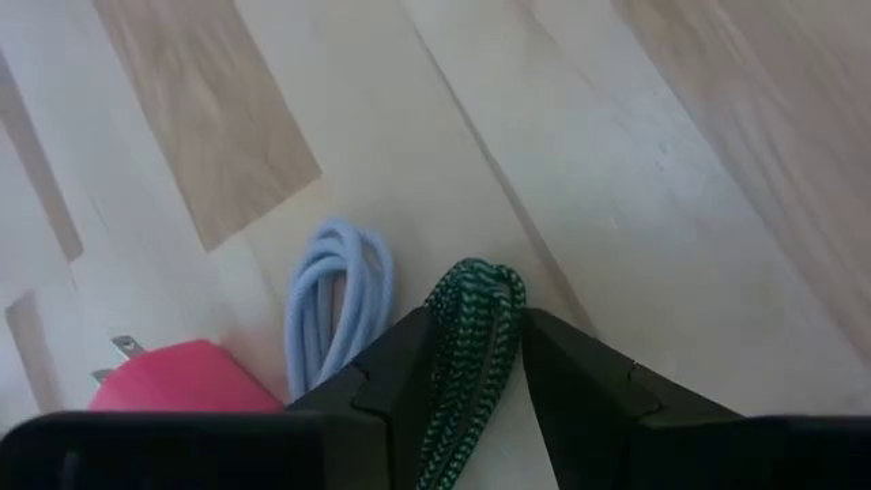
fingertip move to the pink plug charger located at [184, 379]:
6.9cm left / 0.9cm down / 1.1cm back
